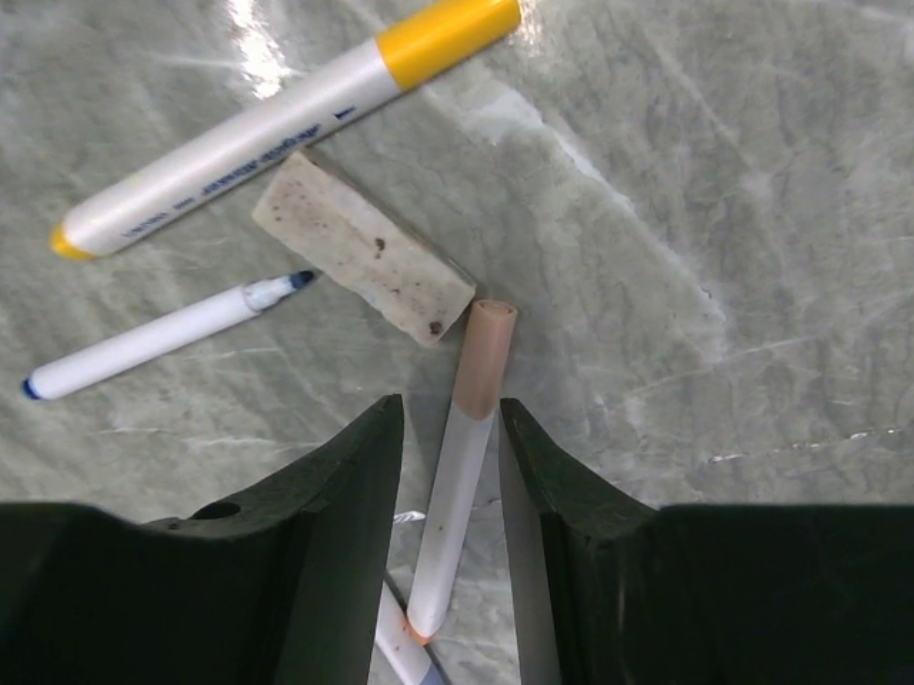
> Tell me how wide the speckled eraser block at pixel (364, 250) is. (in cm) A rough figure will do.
2 centimeters
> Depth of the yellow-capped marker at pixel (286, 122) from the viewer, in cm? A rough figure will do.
Close to 12 centimeters.
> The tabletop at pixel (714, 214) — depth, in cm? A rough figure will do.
Approximately 14 centimeters.
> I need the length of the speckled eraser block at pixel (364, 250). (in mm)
I make the speckled eraser block at pixel (364, 250) about 54 millimeters.
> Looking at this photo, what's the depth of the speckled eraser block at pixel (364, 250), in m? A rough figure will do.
0.13 meters or so.
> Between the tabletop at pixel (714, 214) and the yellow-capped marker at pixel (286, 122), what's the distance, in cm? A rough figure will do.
Roughly 11 centimeters.
